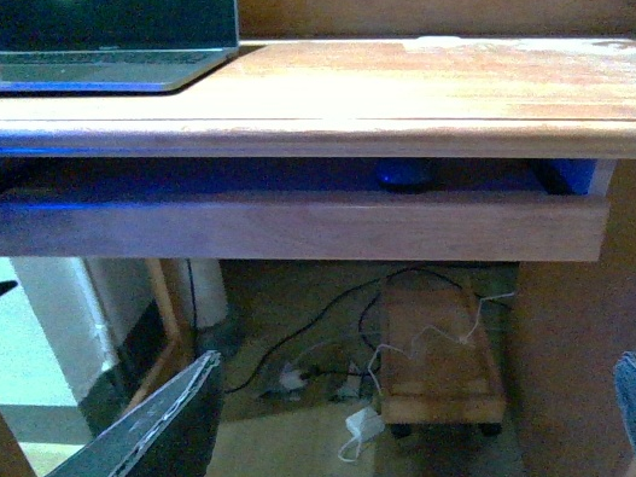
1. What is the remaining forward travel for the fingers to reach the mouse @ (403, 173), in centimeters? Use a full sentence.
The gripper's remaining advance to be level with the mouse @ (403, 173) is 27.4 centimeters.
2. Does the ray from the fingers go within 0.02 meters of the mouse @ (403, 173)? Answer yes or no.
no
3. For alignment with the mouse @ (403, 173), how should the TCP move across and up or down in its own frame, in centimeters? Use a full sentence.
Aligning the claw with the mouse @ (403, 173) in the gripper's own frame takes 1.1 centimeters to the right and 5.4 centimeters down.
